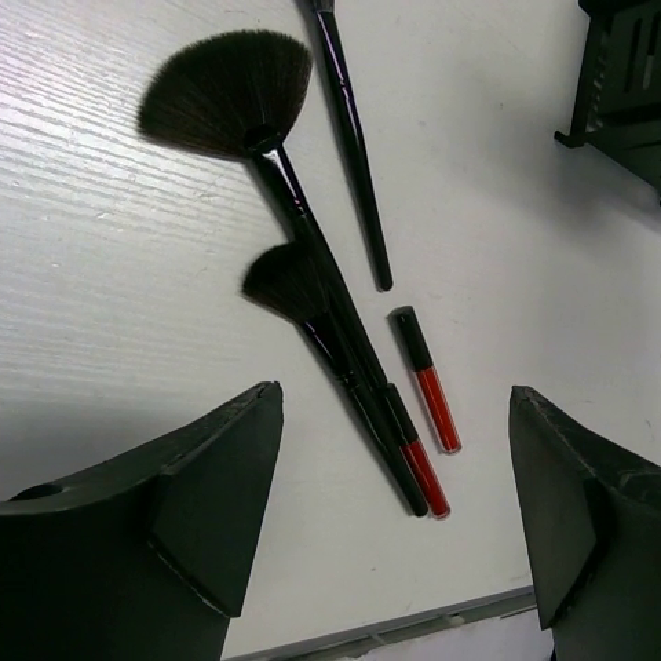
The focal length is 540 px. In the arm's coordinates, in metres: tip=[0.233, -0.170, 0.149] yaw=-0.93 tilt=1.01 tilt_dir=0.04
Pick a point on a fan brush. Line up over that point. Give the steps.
Fan brush: pixel (230, 97)
Spot straight below the gripper: (207, 347)
Gap right in the image ~ 0.008 m
Gap up in the image ~ 0.109 m
Image right, in the arm's axes = (cos(yaw), sin(yaw)) = (cos(-0.93), sin(-0.93)) = (0.598, -0.802)
Image up, in the arm's axes = (-sin(yaw), cos(yaw)) = (0.802, 0.598)
Move = gap right * image right + gap up * image up = 0.008 * (0.598, -0.802) + 0.109 * (0.802, 0.598) = (0.092, 0.059) m
Goal = tip + move = (0.233, -0.170) + (0.092, 0.059) = (0.325, -0.111) m
Length of the move = sqrt(0.092**2 + 0.059**2) = 0.109 m
Lined up to begin with (within 0.02 m)? 0.109 >= 0.02, so no
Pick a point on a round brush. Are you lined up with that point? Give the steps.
Round brush: pixel (313, 317)
Spot straight below the gripper: (207, 347)
Gap right in the image ~ 0.050 m
Gap up in the image ~ 0.012 m
Image right, in the arm's axes = (cos(yaw), sin(yaw)) = (cos(-0.93), sin(-0.93)) = (0.598, -0.802)
Image up, in the arm's axes = (-sin(yaw), cos(yaw)) = (0.802, 0.598)
Move = gap right * image right + gap up * image up = 0.050 * (0.598, -0.802) + 0.012 * (0.802, 0.598) = (0.040, -0.033) m
Goal = tip + move = (0.233, -0.170) + (0.040, -0.033) = (0.273, -0.203) m
Length of the move = sqrt(0.040**2 + (-0.033)**2) = 0.052 m
Lined up (within 0.02 m)? 0.052 >= 0.02, so no
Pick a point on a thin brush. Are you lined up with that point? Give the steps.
Thin brush: pixel (351, 150)
Spot straight below the gripper: (207, 347)
Gap right in the image ~ 0.073 m
Gap up in the image ~ 0.096 m
Image right, in the arm's axes = (cos(yaw), sin(yaw)) = (cos(-0.93), sin(-0.93)) = (0.598, -0.802)
Image up, in the arm's axes = (-sin(yaw), cos(yaw)) = (0.802, 0.598)
Move = gap right * image right + gap up * image up = 0.073 * (0.598, -0.802) + 0.096 * (0.802, 0.598) = (0.121, -0.001) m
Goal = tip + move = (0.233, -0.170) + (0.121, -0.001) = (0.354, -0.171) m
Length of the move = sqrt(0.121**2 + (-0.001)**2) = 0.121 m
Lined up (within 0.02 m)? 0.121 >= 0.02, so no
